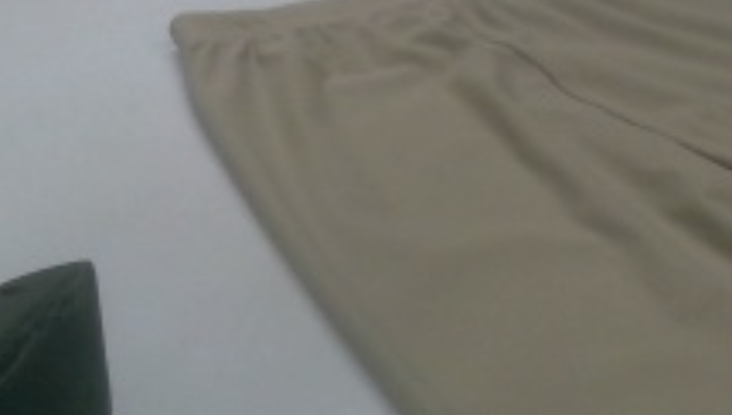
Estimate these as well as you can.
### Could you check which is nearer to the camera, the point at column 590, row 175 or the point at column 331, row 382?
point at column 331, row 382

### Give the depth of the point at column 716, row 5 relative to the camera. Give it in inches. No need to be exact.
15

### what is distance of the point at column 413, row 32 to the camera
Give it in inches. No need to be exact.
13

